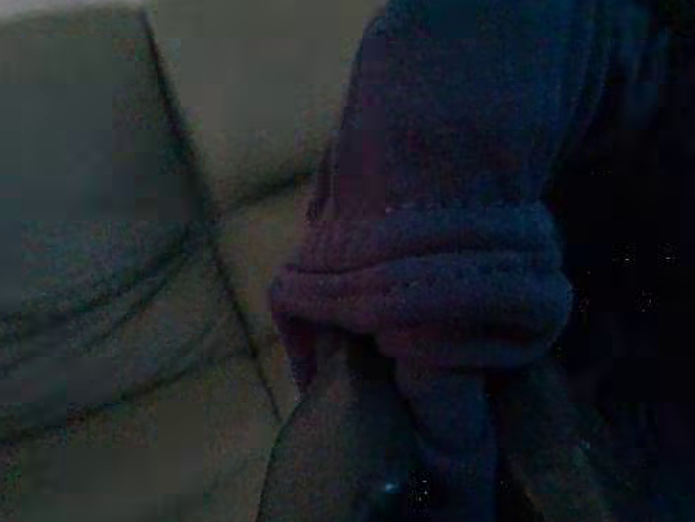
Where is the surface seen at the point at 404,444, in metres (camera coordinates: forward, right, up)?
(0.059, 0.006, -0.019)

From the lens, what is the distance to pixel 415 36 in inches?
2.81

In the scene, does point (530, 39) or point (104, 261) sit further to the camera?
point (104, 261)

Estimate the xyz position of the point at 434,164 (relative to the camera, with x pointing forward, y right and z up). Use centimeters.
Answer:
(6.8, 1.0, 1.1)

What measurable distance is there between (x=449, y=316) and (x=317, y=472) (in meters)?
0.02

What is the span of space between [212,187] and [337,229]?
916mm

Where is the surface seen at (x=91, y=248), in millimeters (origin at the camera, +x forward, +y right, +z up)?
(845, -363, 16)

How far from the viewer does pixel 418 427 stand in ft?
0.20

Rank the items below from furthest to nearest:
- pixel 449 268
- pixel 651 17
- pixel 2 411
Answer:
pixel 2 411 > pixel 651 17 > pixel 449 268

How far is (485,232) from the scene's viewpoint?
0.212 feet

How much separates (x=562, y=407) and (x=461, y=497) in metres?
0.01

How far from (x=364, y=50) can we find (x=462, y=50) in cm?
1.3

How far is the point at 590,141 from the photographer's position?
9.2 centimetres

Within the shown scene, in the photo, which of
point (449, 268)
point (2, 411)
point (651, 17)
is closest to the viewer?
point (449, 268)

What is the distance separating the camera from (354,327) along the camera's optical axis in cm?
7.1

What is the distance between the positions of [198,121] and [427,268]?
93.8cm

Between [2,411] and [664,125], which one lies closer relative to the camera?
[664,125]

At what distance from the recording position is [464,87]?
0.225 ft

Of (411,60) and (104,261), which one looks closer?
(411,60)

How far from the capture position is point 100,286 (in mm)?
846

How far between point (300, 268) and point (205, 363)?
0.83 metres

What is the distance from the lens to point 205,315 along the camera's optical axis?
2.946ft

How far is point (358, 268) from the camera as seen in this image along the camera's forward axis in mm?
72
